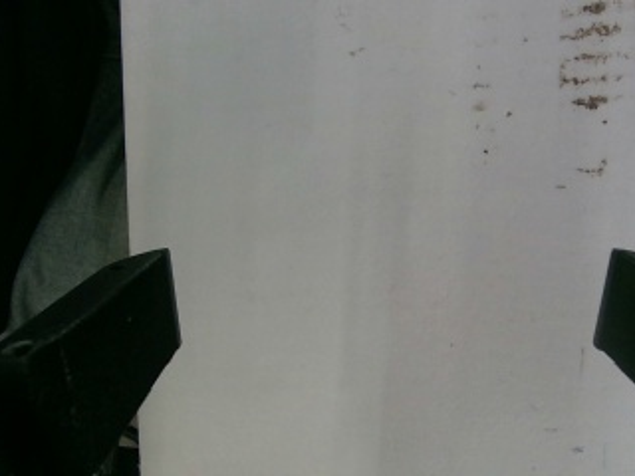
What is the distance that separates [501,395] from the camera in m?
0.219

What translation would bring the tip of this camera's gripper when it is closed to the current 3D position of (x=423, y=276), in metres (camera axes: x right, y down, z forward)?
(0.039, 0.014, 0.108)

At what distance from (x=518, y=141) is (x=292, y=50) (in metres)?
0.123

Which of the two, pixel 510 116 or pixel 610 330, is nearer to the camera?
pixel 610 330

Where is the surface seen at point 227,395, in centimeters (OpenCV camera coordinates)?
(-4.8, 8.5, 23.7)

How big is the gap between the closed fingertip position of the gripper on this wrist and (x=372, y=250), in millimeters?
111

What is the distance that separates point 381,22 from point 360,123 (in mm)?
51

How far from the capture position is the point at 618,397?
212mm

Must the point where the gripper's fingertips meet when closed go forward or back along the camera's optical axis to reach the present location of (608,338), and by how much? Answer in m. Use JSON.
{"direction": "back", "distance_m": 0.022}

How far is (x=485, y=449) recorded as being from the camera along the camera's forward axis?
222 millimetres

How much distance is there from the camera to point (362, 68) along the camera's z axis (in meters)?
0.216

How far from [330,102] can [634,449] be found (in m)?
0.238

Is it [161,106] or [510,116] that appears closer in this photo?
[510,116]

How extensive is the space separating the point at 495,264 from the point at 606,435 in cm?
10.7

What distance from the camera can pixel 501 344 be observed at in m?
0.217

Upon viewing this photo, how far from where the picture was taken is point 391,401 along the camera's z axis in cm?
22.6

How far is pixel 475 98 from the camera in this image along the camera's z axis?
210 millimetres

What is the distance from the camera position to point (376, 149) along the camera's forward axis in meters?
0.218

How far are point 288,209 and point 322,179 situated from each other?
0.92 inches

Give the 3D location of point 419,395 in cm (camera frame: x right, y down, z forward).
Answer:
(5.4, 8.3, 22.4)

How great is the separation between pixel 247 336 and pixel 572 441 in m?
0.180

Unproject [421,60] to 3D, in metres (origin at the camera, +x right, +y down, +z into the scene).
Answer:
(0.052, -0.089, 0.212)

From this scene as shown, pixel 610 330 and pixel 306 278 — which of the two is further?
pixel 306 278

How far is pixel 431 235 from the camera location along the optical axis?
0.714 feet

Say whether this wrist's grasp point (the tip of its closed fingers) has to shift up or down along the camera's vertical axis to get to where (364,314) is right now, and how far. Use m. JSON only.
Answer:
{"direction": "down", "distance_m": 0.033}
